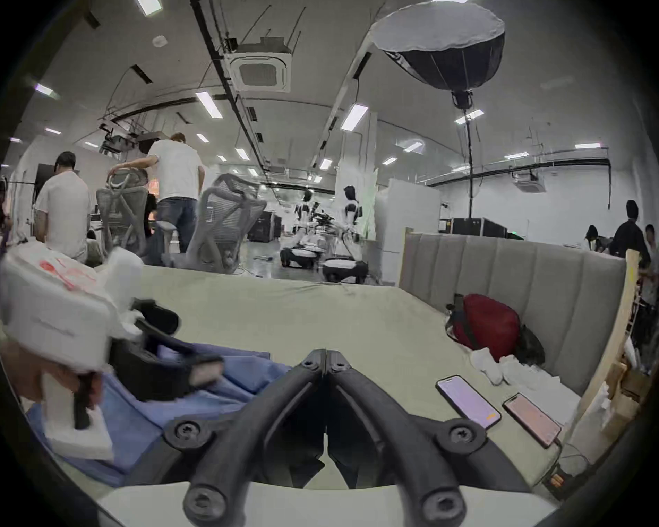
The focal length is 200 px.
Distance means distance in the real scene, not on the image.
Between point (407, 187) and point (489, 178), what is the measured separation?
4.779m

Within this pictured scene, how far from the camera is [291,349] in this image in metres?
0.443

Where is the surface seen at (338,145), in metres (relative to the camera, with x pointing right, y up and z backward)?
(0.314, 4.189, -6.229)

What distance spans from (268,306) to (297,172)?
8427 millimetres

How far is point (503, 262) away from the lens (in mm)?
479

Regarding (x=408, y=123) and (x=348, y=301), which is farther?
(x=408, y=123)

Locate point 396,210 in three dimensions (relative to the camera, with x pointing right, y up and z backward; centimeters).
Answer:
(106.7, 84.6, -297.2)

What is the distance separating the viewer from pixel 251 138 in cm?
563.9

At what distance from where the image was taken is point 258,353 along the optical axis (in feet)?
1.282

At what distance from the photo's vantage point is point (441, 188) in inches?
284.93

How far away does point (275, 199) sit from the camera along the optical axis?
7.724 meters

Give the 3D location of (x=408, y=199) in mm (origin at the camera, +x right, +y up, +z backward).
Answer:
(1284, 1044, -2931)

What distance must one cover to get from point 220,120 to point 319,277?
21.013 feet

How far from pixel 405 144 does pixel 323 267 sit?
6177 millimetres

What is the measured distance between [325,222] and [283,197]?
215.96 inches

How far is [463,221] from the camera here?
136.47 inches

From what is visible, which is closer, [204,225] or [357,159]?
[204,225]

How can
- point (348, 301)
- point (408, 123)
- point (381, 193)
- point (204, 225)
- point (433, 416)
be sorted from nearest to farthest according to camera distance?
point (433, 416), point (348, 301), point (204, 225), point (381, 193), point (408, 123)

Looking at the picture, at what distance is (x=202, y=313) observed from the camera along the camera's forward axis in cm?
52.2

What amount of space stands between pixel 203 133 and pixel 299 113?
11.975ft

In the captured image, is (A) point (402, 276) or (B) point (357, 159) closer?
(A) point (402, 276)

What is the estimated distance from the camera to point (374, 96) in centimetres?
423.1

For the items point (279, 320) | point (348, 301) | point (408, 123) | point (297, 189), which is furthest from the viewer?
point (297, 189)
